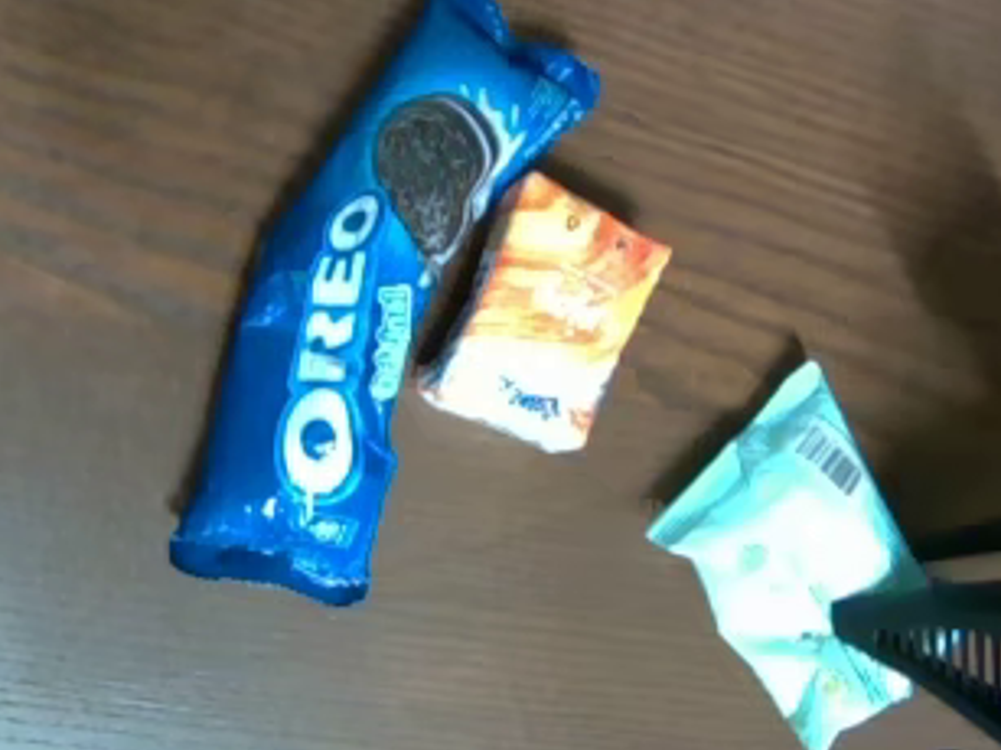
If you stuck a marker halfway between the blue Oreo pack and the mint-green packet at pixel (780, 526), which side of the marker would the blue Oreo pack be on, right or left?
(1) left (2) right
1
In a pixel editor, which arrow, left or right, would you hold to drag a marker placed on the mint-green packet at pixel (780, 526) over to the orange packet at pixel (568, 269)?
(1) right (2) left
2
